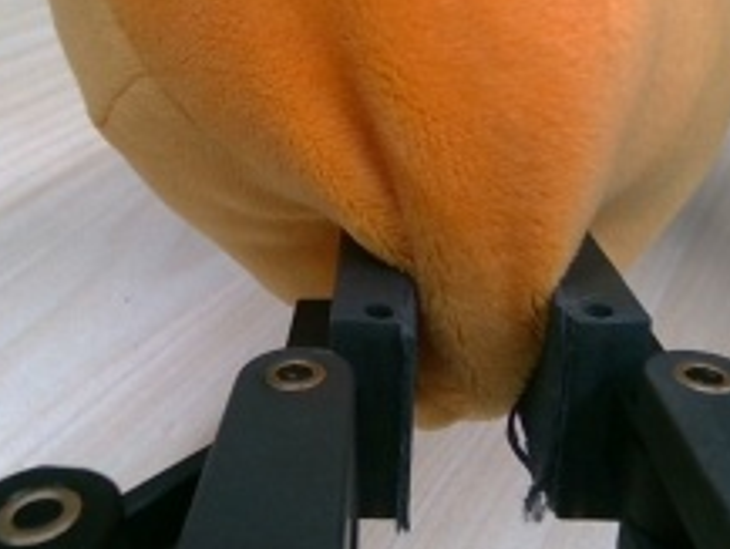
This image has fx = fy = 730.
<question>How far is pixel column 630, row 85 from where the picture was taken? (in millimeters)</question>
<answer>74 mm</answer>
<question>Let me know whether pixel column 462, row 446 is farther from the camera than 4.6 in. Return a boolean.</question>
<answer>true</answer>
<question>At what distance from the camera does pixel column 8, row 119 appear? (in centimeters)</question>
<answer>25.6 cm</answer>
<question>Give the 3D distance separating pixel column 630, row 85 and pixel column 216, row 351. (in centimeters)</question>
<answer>16.5 cm</answer>
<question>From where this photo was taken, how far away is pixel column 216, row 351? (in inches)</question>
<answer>8.6 in</answer>
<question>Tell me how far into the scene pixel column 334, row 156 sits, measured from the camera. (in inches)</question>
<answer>3.1 in</answer>
